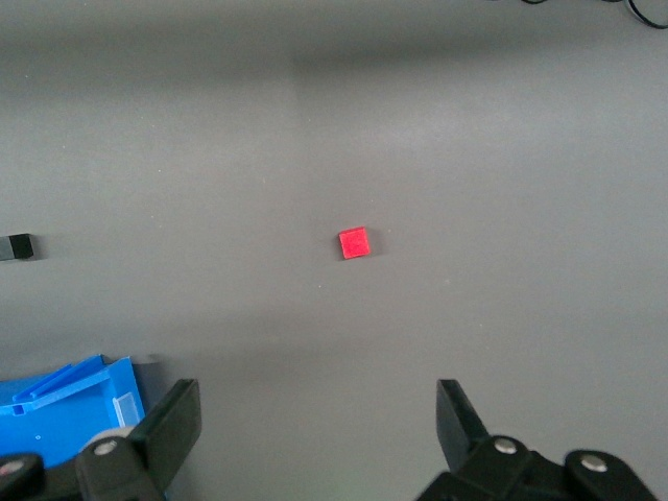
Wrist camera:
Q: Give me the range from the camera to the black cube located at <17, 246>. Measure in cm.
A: roughly 59.1 cm
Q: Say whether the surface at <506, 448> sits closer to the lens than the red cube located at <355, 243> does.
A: yes
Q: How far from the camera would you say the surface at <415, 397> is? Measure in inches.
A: roughly 24.6 in
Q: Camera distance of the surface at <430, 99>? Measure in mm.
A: roughly 564 mm
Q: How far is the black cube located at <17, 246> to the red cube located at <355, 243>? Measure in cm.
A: roughly 49.9 cm
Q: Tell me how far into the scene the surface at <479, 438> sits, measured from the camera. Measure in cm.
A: roughly 11.2 cm
